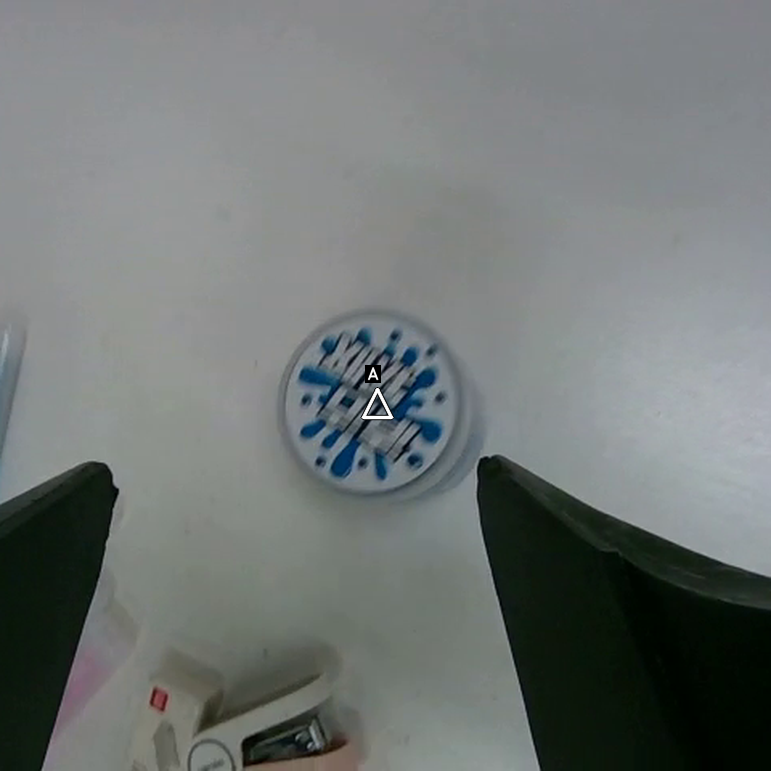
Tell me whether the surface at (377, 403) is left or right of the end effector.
right
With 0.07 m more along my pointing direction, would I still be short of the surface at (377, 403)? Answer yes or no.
No.
